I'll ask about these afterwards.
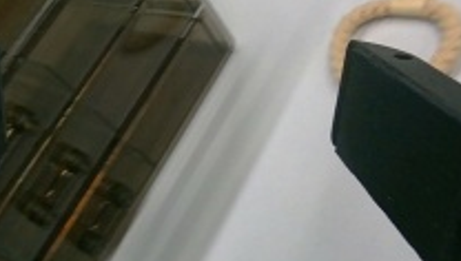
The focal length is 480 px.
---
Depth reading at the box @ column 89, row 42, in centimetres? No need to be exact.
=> About 19 cm
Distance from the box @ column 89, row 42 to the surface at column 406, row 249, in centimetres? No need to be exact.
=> About 14 cm
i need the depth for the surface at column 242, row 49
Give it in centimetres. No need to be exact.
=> About 27 cm
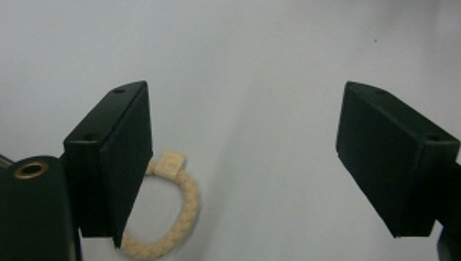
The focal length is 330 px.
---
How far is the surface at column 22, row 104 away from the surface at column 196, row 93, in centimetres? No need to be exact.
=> About 12 cm
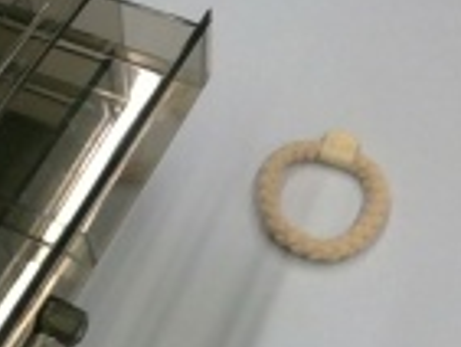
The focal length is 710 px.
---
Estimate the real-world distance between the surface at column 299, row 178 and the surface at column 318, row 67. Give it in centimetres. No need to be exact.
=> About 7 cm
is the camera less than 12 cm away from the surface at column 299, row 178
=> No
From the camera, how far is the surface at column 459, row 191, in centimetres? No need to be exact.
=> About 31 cm
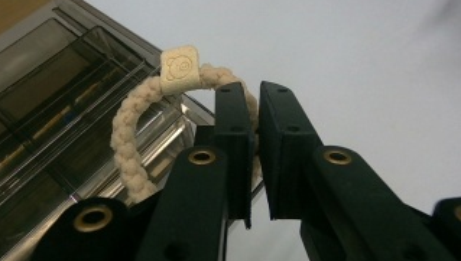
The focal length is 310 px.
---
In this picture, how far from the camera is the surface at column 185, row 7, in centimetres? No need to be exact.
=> About 34 cm
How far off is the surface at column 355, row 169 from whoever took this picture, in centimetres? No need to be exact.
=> About 7 cm
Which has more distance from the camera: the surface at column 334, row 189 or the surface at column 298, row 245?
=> The surface at column 298, row 245
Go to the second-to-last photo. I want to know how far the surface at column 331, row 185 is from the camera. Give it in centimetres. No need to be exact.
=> About 31 cm
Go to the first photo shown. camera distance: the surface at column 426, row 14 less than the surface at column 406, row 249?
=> No
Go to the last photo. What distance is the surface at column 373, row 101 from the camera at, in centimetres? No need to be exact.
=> About 27 cm
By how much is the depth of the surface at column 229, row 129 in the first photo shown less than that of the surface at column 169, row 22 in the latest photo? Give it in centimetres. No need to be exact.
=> 8 cm
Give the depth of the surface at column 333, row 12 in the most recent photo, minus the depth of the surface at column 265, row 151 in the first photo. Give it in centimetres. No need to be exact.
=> 10 cm
